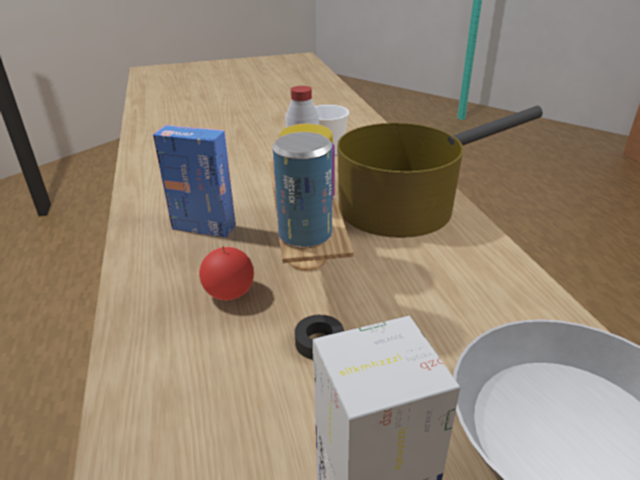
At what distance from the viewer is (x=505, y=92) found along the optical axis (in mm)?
3801

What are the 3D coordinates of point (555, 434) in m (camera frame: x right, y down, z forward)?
(0.231, 0.191, 0.510)

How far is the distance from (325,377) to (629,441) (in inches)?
13.84

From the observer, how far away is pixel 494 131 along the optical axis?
87.1cm

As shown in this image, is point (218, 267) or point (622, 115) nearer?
point (218, 267)

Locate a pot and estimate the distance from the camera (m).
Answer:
(406, 191), 0.768 m

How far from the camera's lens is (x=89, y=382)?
57.9 cm

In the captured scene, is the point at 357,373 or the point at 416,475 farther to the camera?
the point at 416,475

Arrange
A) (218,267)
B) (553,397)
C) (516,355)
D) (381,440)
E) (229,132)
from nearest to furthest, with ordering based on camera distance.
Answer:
1. (381,440)
2. (553,397)
3. (516,355)
4. (218,267)
5. (229,132)

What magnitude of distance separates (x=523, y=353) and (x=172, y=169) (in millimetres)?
544

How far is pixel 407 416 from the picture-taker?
320 millimetres

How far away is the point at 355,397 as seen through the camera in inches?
12.43

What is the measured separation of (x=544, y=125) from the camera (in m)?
3.582

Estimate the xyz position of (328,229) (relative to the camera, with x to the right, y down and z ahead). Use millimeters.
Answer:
(10, -12, 614)

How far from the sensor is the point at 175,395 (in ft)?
1.844

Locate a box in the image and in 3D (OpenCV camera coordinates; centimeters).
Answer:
[196, 179], at (-18.5, -9.1, 77.7)

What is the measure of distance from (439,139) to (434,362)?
620 millimetres

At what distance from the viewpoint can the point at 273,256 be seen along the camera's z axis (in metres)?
0.778

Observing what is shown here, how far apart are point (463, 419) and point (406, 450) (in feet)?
0.534
